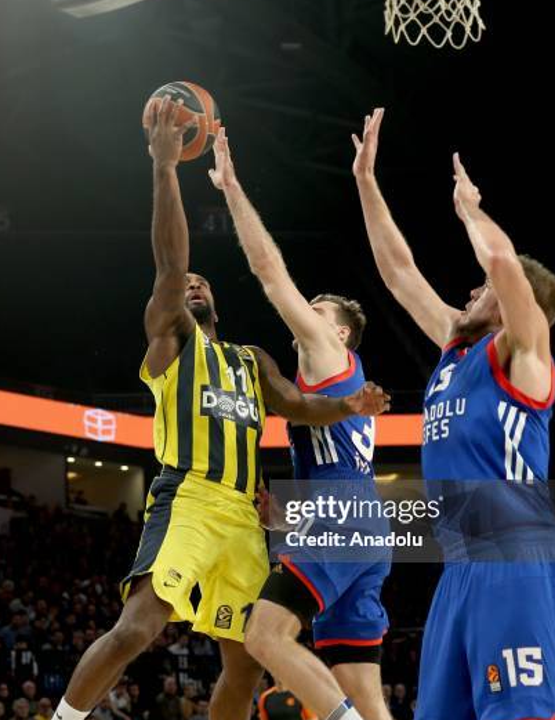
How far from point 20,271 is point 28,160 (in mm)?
3029

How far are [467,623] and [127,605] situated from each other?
1640mm

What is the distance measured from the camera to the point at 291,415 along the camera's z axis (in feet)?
17.7

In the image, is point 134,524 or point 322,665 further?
point 134,524

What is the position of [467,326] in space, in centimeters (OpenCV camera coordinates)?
(72, -13, 449)

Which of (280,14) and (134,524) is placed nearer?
(280,14)

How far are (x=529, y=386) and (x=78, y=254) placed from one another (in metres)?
24.5

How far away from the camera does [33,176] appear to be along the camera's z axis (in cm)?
2602

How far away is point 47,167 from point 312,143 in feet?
19.2

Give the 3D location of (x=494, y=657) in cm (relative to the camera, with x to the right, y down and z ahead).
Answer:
(69, 94, 372)

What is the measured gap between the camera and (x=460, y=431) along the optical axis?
413 centimetres

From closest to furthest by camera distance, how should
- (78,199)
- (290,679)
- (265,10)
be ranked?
(290,679) < (265,10) < (78,199)

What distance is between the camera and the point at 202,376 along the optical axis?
213 inches

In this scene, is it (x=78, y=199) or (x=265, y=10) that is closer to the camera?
(x=265, y=10)

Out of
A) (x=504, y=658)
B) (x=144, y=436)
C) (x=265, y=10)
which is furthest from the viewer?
(x=144, y=436)

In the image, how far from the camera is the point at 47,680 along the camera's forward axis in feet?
50.2

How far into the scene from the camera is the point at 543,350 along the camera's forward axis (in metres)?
3.98

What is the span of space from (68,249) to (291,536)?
76.5 ft

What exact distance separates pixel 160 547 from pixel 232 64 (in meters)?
17.4

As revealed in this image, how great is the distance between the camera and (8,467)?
2699 cm

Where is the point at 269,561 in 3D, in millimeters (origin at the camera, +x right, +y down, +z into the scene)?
(-34, 910, 5349)

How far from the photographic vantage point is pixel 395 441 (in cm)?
2130

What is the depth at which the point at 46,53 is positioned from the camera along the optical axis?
1994 centimetres
